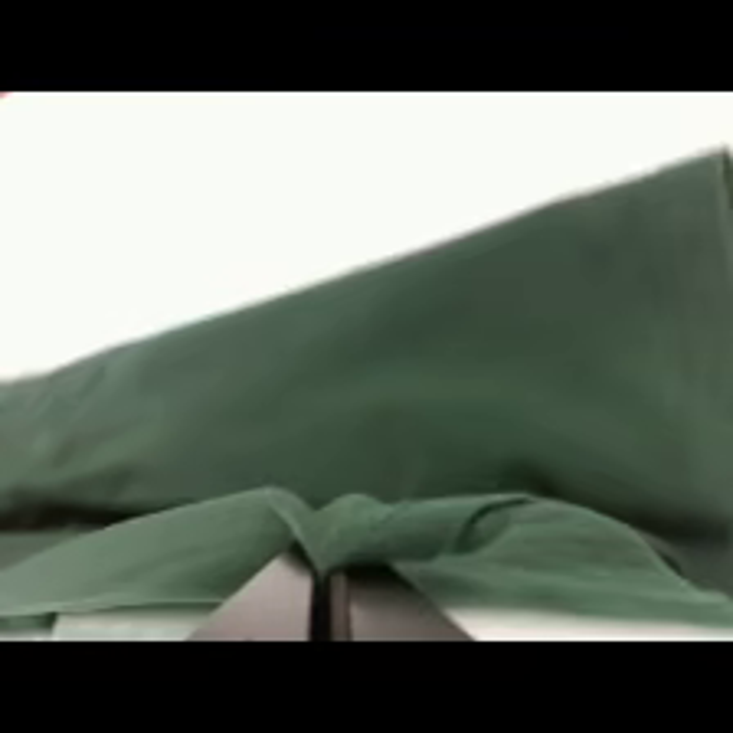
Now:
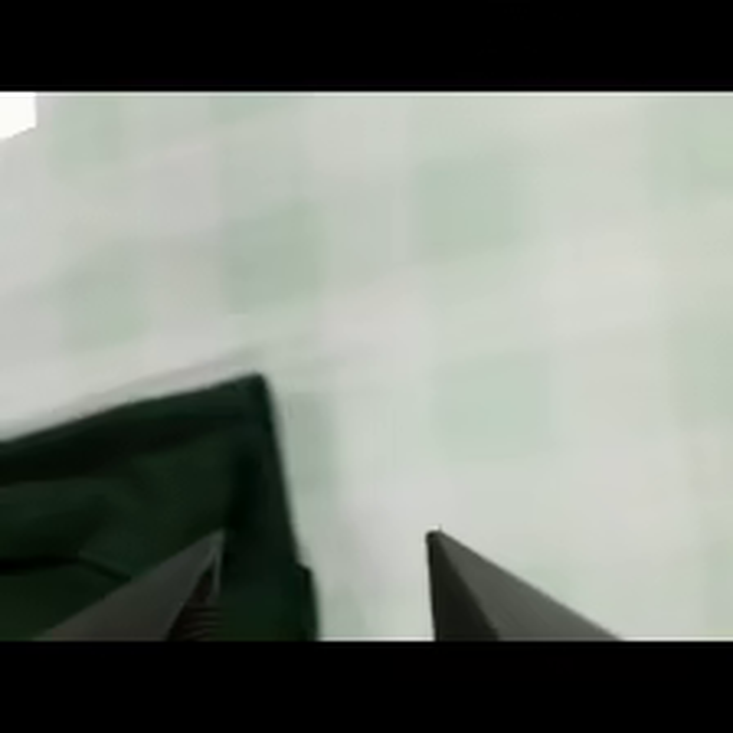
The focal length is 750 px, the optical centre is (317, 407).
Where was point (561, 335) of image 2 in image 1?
out of view
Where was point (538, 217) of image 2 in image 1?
out of view
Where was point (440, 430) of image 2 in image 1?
out of view
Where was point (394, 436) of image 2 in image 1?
out of view
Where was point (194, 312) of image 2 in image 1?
[613, 112]
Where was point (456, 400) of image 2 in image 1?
out of view
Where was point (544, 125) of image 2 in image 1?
out of view
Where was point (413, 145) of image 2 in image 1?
out of view
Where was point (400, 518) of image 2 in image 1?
out of view
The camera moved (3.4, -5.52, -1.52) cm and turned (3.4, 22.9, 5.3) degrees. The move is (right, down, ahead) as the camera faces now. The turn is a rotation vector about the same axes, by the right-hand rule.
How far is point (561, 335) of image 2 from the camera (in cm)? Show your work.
Same point in image 1: out of view, so can't triangulate
Depth by eye ≈ 27.0 cm
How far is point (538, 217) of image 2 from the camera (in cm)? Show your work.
Same point in image 1: out of view, so can't triangulate
Depth by eye ≈ 27.5 cm
